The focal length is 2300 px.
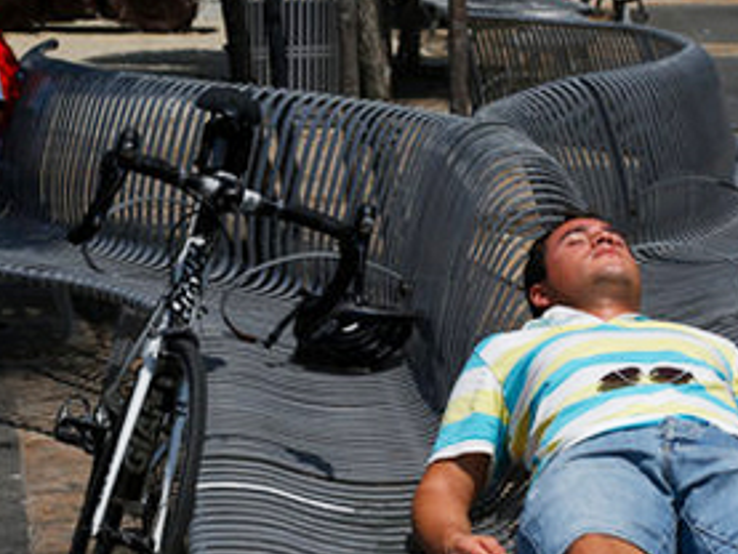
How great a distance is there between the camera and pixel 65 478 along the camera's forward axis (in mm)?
6664

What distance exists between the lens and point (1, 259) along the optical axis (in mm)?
7605

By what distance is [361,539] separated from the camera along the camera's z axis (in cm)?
434

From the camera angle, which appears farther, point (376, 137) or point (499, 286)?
point (376, 137)

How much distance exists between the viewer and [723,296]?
254 inches

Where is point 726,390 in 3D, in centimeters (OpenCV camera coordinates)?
(64, 20, 409)

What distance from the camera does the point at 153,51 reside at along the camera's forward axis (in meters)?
22.9

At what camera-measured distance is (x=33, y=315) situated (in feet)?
29.8

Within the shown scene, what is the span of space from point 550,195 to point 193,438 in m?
0.99

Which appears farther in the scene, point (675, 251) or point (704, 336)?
point (675, 251)

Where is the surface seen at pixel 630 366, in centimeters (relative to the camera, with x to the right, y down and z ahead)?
(47, 16, 410)

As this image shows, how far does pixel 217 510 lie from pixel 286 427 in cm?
72

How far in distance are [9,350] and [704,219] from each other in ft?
8.51

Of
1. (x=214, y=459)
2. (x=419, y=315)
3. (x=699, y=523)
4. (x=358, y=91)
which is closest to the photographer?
(x=699, y=523)

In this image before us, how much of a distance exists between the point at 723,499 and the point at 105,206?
2150 millimetres

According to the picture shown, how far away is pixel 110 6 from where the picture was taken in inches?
1030

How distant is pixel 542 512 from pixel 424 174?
102 inches

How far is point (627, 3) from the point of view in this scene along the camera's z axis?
26640 millimetres

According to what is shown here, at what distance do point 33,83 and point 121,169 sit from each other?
12.8 feet

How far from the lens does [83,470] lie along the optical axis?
6.72 metres

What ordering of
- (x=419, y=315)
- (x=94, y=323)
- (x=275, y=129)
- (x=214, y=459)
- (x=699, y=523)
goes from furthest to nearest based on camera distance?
(x=94, y=323)
(x=275, y=129)
(x=419, y=315)
(x=214, y=459)
(x=699, y=523)

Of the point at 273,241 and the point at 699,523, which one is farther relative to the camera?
the point at 273,241

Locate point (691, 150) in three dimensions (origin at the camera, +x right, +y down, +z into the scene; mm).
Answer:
(1188, -466, 8481)
